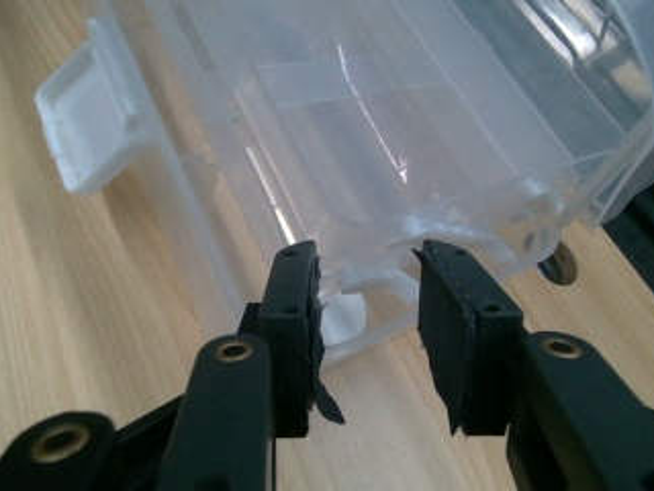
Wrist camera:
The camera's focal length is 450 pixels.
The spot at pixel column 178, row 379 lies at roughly 9.4 inches from the camera.
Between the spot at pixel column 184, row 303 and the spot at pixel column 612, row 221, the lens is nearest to the spot at pixel column 184, row 303.
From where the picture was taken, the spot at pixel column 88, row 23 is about 8.3 inches away.
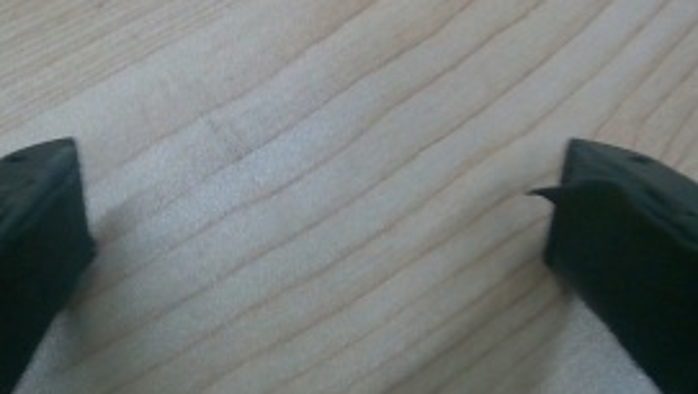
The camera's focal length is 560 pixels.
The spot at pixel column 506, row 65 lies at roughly 4.8 inches from the camera.
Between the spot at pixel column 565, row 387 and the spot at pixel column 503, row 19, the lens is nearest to the spot at pixel column 565, row 387.
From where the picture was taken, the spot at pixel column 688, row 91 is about 4.9 inches away.
